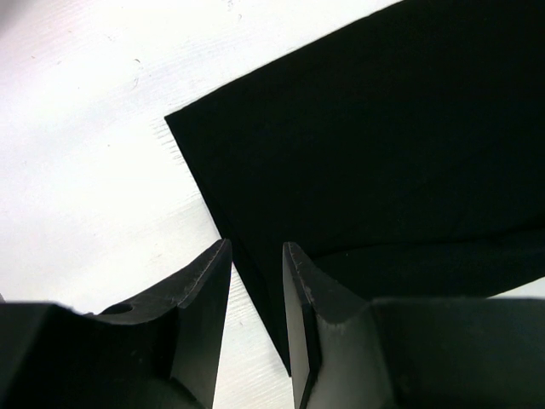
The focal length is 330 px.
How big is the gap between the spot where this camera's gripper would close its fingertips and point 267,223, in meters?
0.144

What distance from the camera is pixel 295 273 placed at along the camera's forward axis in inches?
4.05

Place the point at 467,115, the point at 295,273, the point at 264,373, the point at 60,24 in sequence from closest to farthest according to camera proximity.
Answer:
1. the point at 295,273
2. the point at 60,24
3. the point at 467,115
4. the point at 264,373

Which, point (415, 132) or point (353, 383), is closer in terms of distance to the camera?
point (353, 383)

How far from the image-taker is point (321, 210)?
294mm

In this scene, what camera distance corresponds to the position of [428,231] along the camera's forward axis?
0.998 feet

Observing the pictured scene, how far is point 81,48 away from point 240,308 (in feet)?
0.843

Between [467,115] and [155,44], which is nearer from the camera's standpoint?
[155,44]

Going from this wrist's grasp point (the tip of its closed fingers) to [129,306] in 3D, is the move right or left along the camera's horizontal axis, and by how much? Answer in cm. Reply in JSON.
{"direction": "left", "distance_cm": 2.6}

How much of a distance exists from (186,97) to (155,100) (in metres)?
0.026

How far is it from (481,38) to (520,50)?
3.7cm

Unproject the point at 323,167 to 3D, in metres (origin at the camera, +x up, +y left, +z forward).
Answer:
(0.037, -0.047, 0.289)

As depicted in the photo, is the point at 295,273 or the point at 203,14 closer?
the point at 295,273

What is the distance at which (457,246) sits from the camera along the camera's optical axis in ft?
1.012

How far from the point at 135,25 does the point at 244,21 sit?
3.47 inches

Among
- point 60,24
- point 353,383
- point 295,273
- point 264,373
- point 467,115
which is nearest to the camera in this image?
point 353,383

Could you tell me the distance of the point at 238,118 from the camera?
11.01 inches

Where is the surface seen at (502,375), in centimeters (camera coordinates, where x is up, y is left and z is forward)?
(-1.5, -2.1, 3.0)

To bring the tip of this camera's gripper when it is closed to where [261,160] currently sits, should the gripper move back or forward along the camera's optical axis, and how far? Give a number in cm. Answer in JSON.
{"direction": "forward", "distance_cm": 13.6}

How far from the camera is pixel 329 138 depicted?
28.6cm

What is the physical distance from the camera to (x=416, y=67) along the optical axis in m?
0.283

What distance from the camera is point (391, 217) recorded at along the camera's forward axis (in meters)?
0.299

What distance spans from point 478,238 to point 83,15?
39.1 cm

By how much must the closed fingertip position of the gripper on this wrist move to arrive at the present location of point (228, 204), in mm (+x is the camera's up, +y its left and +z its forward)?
(22, 30, 140)

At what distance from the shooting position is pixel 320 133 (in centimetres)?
28.5

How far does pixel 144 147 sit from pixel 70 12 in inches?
4.67

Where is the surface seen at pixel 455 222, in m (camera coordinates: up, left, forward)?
(-0.012, -0.172, 0.305)
